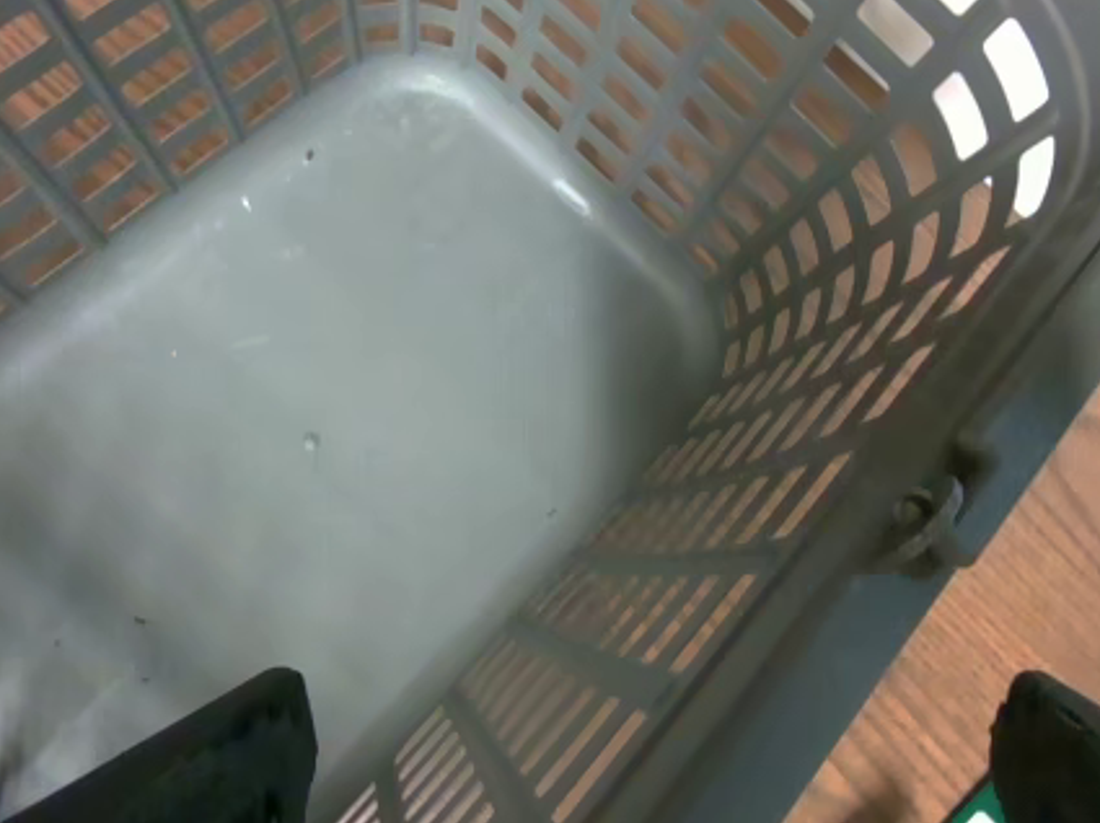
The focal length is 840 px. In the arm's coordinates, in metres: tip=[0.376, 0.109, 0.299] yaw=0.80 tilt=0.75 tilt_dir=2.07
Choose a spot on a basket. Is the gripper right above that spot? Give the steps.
Basket: at (477, 324)
Going straight down, the gripper lands at: (473, 660)
Gap right in the image ≈ -0.006 m
Gap up in the image ≈ 0.149 m
Image right, in the arm's axes = (cos(yaw), sin(yaw)) = (cos(0.80), sin(0.80)) = (0.697, 0.717)
Image up, in the arm's axes = (-sin(yaw), cos(yaw)) = (-0.717, 0.697)
Move = gap right * image right + gap up * image up = -0.006 * (0.697, 0.717) + 0.149 * (-0.717, 0.697) = (-0.111, 0.100) m
Goal = tip + move = (0.376, 0.109) + (-0.111, 0.100) = (0.265, 0.209) m
Length of the move = sqrt((-0.111)^2 + 0.100^2) = 0.149 m
Lined up (within 0.02 m)? 0.149 >= 0.02, so no
